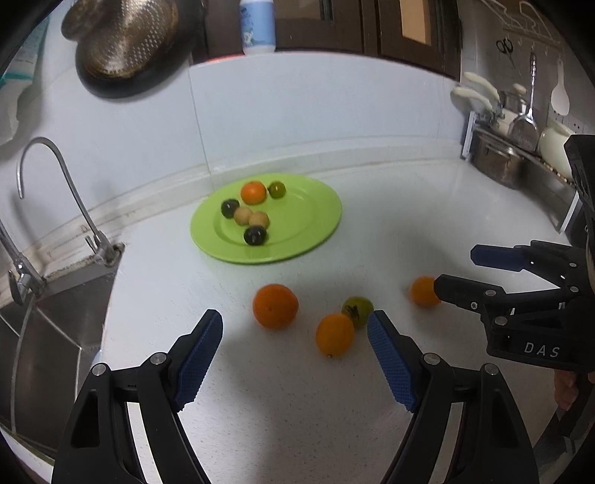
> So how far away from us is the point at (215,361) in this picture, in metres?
Roughly 0.182 metres
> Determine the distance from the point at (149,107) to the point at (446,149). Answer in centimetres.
Roughly 72.2 centimetres
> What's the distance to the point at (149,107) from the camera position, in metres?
Roughly 0.265 metres
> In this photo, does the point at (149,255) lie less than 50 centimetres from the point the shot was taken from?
Yes
